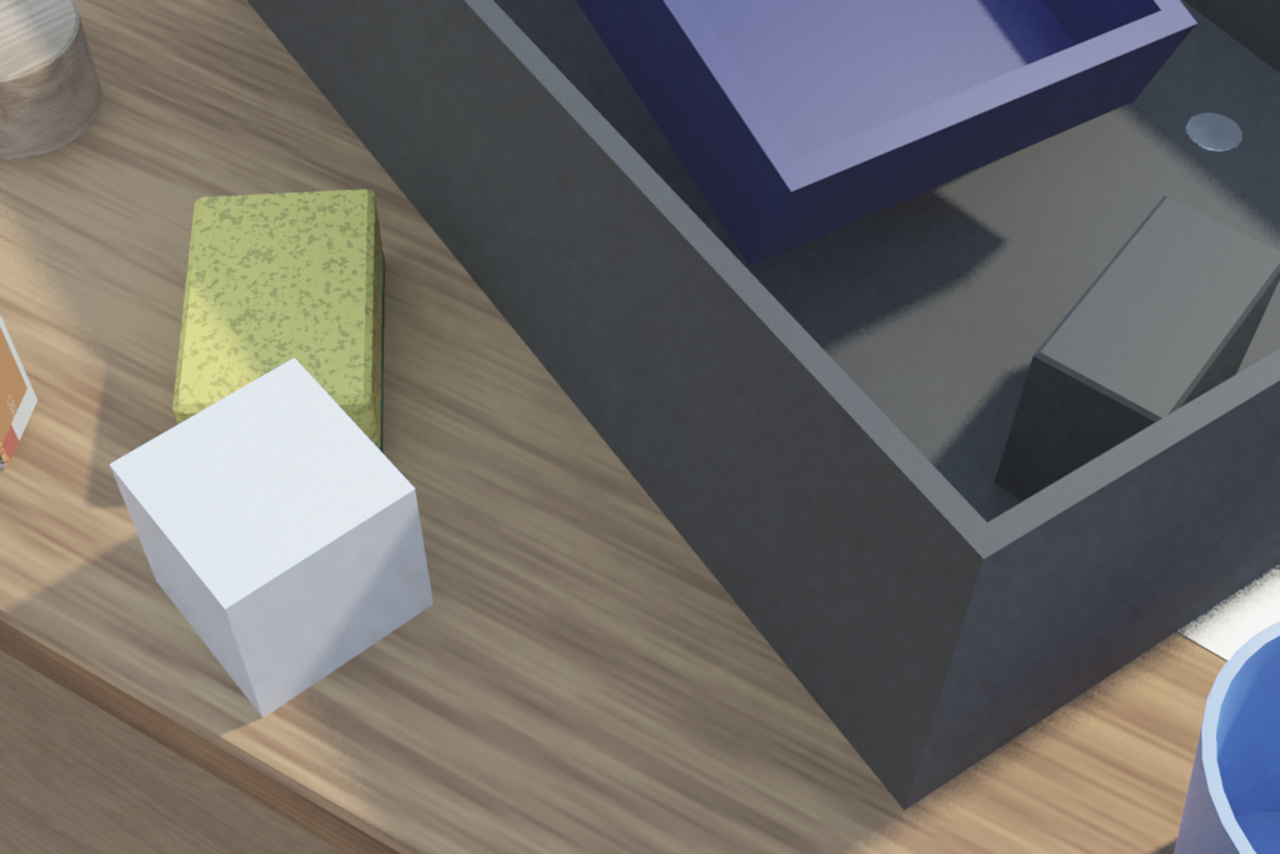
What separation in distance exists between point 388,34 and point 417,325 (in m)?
0.091

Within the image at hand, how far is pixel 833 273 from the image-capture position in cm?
55.4

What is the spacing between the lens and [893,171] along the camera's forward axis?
466 mm

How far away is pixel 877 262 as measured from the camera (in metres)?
0.557

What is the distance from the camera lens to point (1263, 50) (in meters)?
0.617

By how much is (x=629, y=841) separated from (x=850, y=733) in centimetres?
6.5

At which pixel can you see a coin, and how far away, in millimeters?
[1213, 133], 593 millimeters

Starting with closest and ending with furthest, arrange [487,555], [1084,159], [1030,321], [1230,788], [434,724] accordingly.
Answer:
[1230,788] → [434,724] → [487,555] → [1030,321] → [1084,159]

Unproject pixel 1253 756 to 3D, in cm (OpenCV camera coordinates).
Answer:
(15.1, 8.1, 42.0)

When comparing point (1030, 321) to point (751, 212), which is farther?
point (1030, 321)

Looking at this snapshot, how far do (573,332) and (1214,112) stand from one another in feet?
0.856

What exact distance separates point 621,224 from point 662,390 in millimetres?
50

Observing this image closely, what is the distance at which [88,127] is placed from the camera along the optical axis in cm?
59.4

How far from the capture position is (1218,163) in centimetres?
58.7

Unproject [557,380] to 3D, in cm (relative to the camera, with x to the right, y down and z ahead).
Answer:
(-2.6, -1.4, 52.7)

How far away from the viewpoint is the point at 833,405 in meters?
0.375

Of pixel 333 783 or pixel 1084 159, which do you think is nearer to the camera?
pixel 333 783

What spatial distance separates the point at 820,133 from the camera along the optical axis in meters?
0.493
